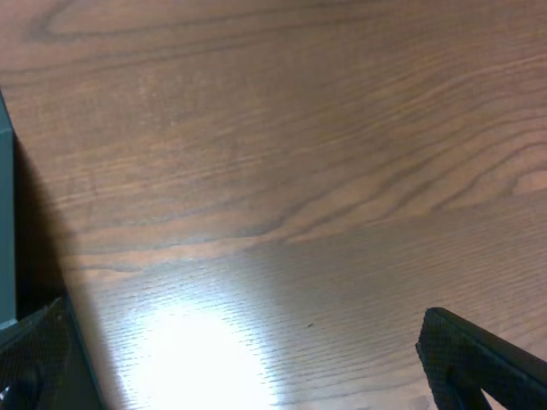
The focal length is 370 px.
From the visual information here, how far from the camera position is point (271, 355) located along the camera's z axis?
369 millimetres

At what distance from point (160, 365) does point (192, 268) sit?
0.10 meters

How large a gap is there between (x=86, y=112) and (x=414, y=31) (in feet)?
1.04

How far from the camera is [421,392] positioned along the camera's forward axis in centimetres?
38.4

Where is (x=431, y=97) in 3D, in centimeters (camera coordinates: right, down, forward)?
(14.8, -10.2, 36.1)

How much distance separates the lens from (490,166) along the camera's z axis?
0.37 metres

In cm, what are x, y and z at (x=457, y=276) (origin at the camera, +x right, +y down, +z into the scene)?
(17.9, 7.0, 37.7)

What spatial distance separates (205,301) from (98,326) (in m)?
0.11

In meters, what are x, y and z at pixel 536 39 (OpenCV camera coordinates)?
(0.244, -0.155, 0.365)

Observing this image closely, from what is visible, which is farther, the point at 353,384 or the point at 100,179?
the point at 353,384

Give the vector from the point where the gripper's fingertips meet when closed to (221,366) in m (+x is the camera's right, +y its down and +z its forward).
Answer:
(-0.043, 0.126, 0.271)

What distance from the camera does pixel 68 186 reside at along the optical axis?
34.0cm

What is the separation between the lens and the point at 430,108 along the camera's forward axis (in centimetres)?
36.2

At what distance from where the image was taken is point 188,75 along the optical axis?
0.34 meters

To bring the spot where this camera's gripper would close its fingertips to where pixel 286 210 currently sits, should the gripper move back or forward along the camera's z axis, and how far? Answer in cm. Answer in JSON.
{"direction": "forward", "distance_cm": 26.4}

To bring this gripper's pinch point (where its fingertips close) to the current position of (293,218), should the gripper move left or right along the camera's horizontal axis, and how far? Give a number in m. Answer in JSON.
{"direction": "right", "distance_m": 0.027}

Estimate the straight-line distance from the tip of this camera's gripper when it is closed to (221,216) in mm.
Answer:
264

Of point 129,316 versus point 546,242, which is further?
point 546,242

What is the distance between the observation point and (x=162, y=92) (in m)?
0.34

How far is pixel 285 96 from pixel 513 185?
0.23 m

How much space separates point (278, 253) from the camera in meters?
0.36

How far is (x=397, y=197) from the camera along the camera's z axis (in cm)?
36.6

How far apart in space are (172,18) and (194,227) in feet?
0.65

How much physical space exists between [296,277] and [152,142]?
19.1cm
